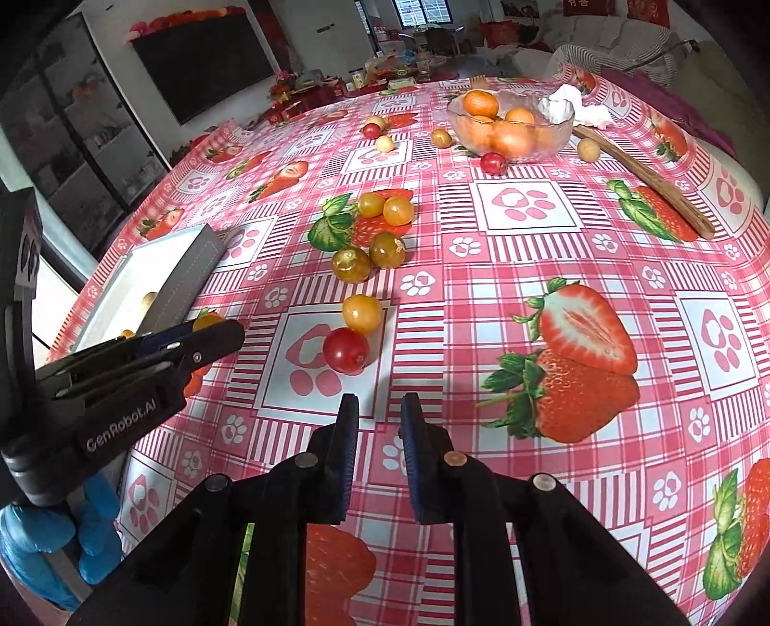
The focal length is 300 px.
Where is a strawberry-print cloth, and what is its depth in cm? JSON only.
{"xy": [279, 283], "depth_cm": 20.2}
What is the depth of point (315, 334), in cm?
16.7
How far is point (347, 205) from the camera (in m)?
0.23
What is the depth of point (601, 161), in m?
0.19
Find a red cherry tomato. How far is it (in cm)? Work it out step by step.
Pixel: (346, 348)
Edge pixels: (324, 341), (366, 360)
Size in the image = √((366 - 324)² + (360 - 341)²) = 46 px
Real size ≈ 2.2 cm
Depth = focal length × real size / size in the image = 300 × 2.2 / 46 = 14.3 cm
